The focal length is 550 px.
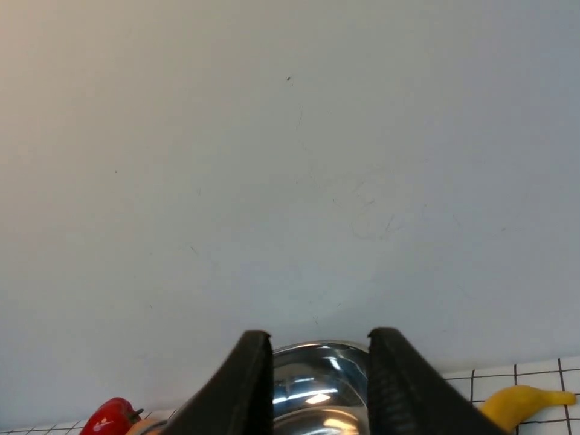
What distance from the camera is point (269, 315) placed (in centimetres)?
74.6

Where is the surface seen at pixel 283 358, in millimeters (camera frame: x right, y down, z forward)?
(-8, 185, 713)

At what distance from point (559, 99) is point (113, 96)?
50.5cm

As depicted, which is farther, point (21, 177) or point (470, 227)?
point (21, 177)

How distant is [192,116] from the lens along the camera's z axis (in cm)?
66.5

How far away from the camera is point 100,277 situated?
816 mm

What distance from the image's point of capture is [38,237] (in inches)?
32.08

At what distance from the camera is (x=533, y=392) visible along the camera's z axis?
1.873 ft

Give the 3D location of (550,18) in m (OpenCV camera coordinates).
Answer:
(0.247, -0.189, 0.522)

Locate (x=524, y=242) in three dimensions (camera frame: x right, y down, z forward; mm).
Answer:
(262, 28, 610)

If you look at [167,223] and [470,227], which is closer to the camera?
[470,227]

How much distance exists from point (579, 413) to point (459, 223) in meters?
0.23

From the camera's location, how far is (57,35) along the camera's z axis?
0.67 m

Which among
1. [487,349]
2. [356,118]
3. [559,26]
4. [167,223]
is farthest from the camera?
[167,223]

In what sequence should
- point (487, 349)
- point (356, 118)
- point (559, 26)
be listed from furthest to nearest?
point (487, 349) → point (356, 118) → point (559, 26)

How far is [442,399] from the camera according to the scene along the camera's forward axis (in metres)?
0.09

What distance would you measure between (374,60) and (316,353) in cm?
36.6

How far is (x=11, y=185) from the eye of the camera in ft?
2.58

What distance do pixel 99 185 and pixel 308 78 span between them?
0.33 metres

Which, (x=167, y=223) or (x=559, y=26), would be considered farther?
(x=167, y=223)

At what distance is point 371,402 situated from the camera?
0.365ft

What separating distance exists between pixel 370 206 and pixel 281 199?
0.11 meters

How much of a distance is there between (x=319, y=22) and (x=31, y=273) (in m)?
0.58
